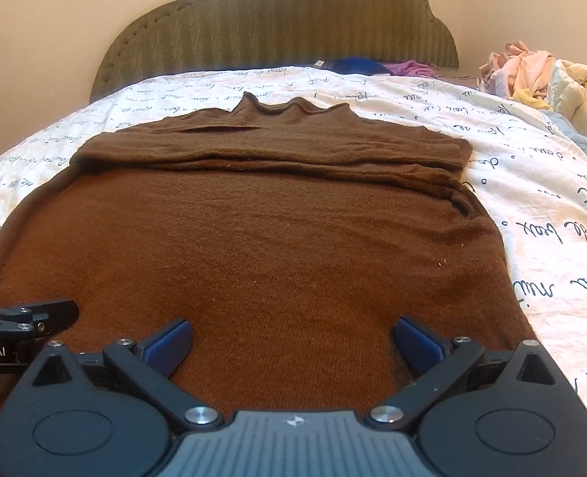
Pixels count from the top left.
In the actual world, the surface at (254, 103) is how far from the brown knitted sweater @ (257, 236), in meters? Digits only.
Answer: 0.300
Which is at a greater distance from the camera, the surface at (476, 25) or the brown knitted sweater @ (257, 236)?
Answer: surface at (476, 25)
What's the depth to the surface at (450, 359), in meters? Digits only.
Answer: 0.075
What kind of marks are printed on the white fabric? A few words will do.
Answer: Small, dark, handwriting-like squiggles
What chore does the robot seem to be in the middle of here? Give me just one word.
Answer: Folding
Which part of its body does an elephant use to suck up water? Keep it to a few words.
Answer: Its trunk
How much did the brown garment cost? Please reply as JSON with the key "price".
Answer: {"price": "can't tell from the photo"}
